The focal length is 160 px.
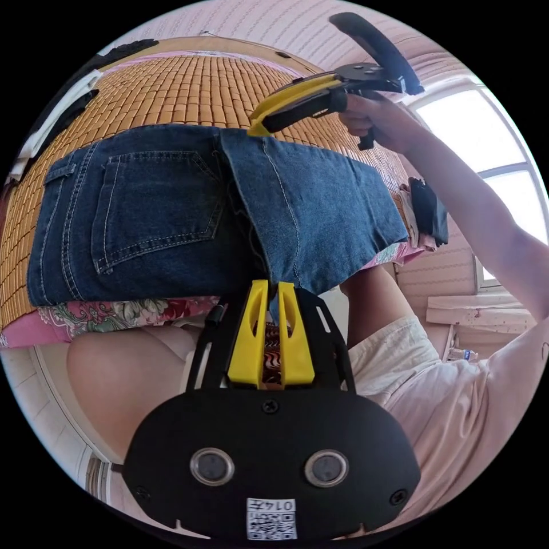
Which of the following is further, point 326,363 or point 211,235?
point 211,235

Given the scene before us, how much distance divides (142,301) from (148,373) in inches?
3.56

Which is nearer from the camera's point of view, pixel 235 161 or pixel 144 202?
pixel 144 202

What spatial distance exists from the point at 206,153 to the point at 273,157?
0.083 m

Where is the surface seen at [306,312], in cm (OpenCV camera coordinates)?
(1.8, 1.9, 9.2)

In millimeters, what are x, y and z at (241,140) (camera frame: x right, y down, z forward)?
(-45, -178, 157)

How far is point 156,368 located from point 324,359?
0.677 feet

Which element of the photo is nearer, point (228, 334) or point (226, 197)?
point (228, 334)

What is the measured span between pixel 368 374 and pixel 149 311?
0.341 m

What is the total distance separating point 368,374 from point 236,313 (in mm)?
267

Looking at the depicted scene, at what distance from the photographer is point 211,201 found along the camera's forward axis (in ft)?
0.488

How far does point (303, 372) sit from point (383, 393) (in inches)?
8.32

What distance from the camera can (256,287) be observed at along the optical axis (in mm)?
111

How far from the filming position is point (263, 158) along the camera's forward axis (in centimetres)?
16.1

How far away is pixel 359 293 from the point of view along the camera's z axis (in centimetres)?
40.7

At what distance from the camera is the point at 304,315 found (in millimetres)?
90

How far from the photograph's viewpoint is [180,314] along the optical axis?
0.177m

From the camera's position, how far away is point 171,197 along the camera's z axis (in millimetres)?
125

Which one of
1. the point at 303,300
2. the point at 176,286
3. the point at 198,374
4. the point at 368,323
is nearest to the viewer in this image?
the point at 198,374

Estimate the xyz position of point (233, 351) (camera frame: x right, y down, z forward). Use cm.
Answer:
(-2.0, 3.4, 7.0)

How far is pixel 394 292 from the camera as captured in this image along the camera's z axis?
34.9 centimetres

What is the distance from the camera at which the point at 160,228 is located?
11.7 centimetres

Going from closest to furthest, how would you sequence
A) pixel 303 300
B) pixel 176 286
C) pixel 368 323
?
1. pixel 303 300
2. pixel 176 286
3. pixel 368 323
